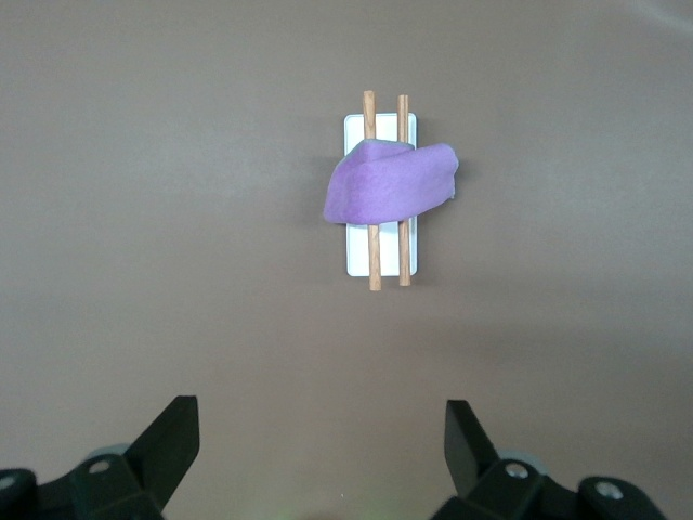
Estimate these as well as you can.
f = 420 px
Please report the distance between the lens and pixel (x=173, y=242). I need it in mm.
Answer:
657
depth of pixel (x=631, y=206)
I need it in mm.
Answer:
623
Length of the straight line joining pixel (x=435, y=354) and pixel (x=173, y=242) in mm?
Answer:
449
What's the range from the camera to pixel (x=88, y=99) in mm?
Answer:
635
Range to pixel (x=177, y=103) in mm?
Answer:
631
